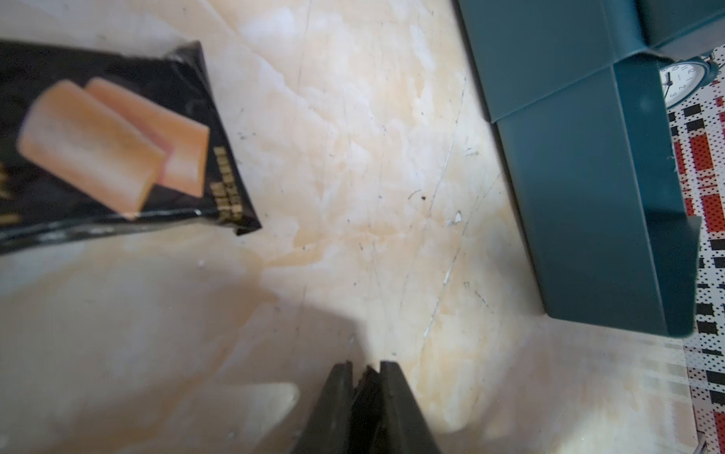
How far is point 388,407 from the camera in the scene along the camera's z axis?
73mm

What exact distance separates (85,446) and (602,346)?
35.1cm

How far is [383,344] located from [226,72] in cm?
11.2

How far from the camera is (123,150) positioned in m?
0.059

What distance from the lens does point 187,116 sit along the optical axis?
6.8cm

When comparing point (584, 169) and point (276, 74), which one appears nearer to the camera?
point (276, 74)

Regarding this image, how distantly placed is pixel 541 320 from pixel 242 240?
0.671ft

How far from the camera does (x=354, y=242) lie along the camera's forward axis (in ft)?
0.362

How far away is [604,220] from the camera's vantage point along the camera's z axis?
5.86 inches

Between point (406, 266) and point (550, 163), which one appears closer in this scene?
point (406, 266)

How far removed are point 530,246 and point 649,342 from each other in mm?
326

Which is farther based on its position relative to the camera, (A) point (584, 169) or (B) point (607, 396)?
(B) point (607, 396)

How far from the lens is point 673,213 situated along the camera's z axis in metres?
0.252

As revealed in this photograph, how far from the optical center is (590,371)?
0.750 feet

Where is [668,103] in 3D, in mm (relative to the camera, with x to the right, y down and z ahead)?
(544, -206, 470)

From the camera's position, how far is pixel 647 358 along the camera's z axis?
0.329m

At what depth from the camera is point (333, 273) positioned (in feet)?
0.339

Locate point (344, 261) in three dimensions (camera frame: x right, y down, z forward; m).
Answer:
(-0.007, 0.013, 0.106)

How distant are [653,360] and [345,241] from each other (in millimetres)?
475

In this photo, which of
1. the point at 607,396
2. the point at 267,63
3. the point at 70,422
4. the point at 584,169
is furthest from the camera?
the point at 607,396

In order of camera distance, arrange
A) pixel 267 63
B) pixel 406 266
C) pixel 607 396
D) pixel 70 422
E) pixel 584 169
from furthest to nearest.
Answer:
pixel 607 396
pixel 584 169
pixel 406 266
pixel 267 63
pixel 70 422

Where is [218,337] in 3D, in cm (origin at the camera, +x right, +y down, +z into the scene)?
(-4.3, 3.1, 7.9)

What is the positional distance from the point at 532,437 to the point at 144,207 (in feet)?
0.743
